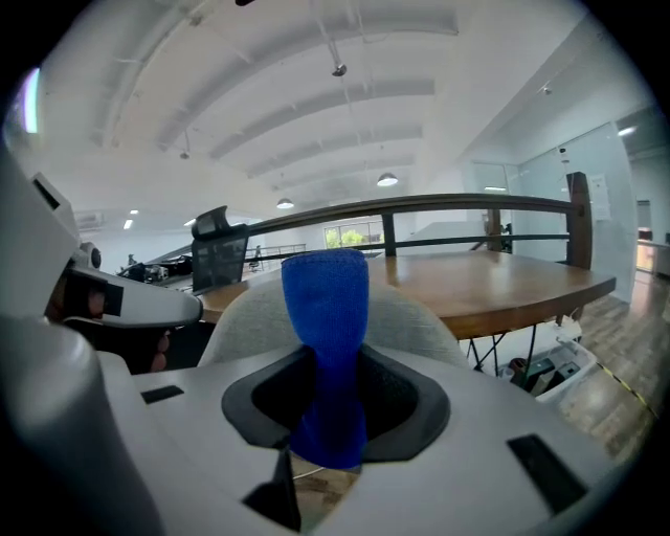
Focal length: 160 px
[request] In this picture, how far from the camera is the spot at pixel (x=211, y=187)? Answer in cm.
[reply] About 343.1 centimeters.
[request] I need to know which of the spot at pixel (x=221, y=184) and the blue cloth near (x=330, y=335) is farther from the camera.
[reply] The spot at pixel (x=221, y=184).
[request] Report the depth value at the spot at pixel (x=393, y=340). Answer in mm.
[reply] About 115 millimeters.
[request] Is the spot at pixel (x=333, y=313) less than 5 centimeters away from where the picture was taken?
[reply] No.
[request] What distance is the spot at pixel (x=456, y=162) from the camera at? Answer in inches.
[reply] About 87.1 inches.
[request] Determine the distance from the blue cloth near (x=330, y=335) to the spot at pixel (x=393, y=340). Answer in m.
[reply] About 0.058 meters.
